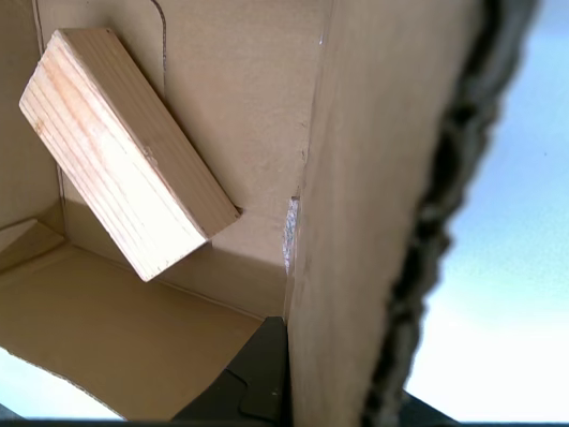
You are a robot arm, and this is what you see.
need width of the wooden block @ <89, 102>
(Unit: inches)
2.7 in
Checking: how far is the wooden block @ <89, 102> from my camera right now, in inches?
8.2 in
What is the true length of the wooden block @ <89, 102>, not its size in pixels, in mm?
125 mm
